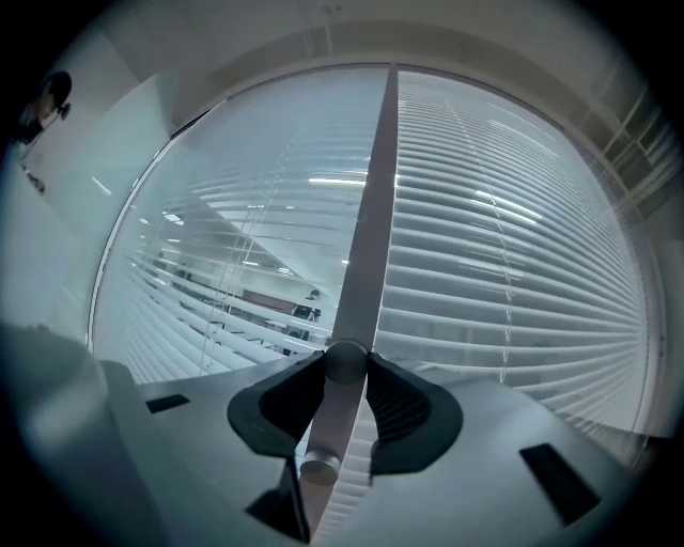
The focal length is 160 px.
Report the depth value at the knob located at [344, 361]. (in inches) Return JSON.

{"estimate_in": 4.4}

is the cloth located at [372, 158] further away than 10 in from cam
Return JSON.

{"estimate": null}

